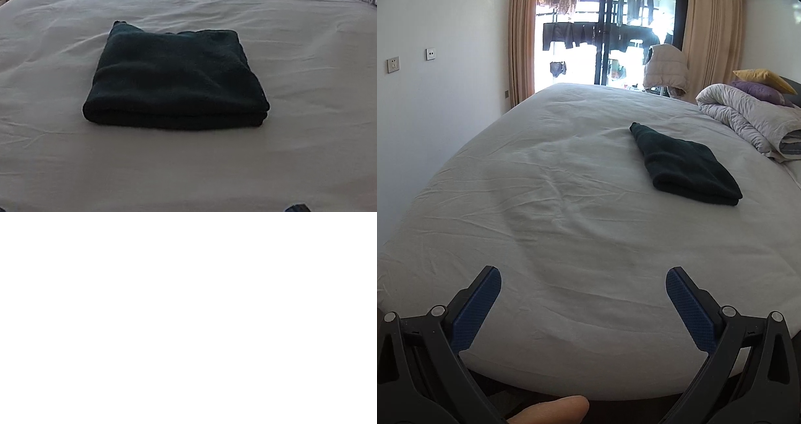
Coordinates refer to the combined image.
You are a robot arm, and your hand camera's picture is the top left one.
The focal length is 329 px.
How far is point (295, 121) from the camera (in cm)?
42.1
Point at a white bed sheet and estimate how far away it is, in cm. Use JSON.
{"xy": [143, 194], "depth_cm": 35.1}
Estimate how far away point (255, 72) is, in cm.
53.3
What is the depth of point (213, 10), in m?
0.81
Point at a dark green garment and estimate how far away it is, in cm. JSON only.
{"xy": [175, 77], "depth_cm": 47.9}
